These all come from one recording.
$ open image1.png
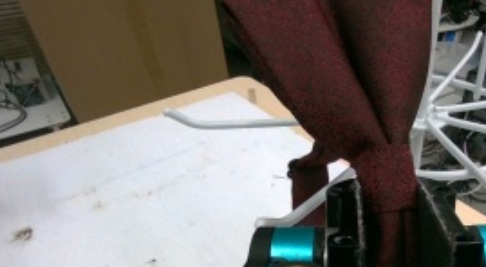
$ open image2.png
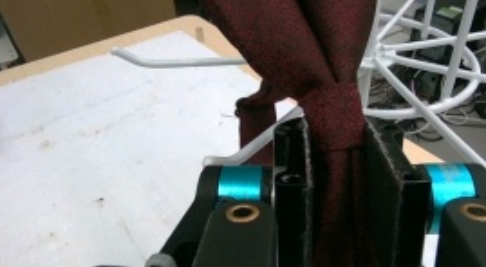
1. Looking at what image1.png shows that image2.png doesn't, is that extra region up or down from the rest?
up
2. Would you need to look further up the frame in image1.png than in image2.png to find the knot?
no
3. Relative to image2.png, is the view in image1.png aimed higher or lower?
higher
